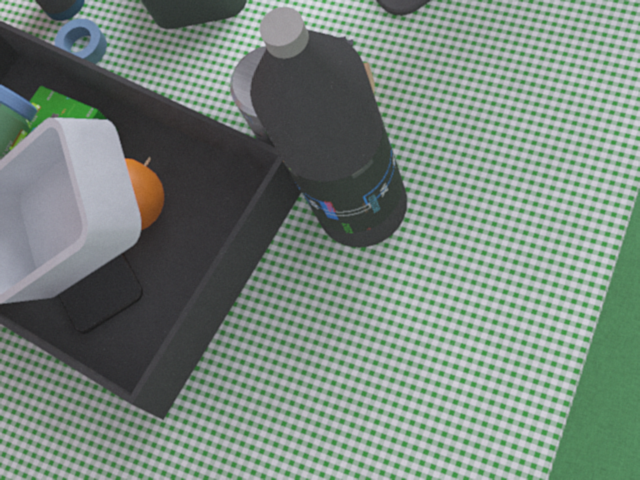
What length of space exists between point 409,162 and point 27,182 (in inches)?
14.21

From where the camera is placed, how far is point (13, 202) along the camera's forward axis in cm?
93.1

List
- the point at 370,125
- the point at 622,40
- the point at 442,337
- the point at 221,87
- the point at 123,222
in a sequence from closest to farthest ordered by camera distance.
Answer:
1. the point at 370,125
2. the point at 123,222
3. the point at 442,337
4. the point at 622,40
5. the point at 221,87

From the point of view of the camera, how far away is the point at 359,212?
0.837 m

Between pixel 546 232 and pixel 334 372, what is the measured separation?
0.230 meters

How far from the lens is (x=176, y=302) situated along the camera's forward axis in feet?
3.058

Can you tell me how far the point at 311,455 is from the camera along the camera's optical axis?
2.809 ft

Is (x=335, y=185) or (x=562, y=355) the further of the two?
(x=562, y=355)

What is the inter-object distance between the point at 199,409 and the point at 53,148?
0.269 meters

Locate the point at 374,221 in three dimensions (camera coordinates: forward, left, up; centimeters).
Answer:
(86.5, -4.8, 1.6)

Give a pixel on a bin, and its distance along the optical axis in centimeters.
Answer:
(53, 209), 89.7 centimeters

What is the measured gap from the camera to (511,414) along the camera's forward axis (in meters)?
0.832

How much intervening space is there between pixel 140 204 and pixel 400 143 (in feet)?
0.838

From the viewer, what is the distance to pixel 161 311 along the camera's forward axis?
932 millimetres

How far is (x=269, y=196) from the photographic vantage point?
88.8 centimetres

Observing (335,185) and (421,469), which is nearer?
(335,185)

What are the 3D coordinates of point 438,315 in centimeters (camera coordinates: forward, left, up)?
(87.6, -10.7, -6.8)

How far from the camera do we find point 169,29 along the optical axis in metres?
1.050
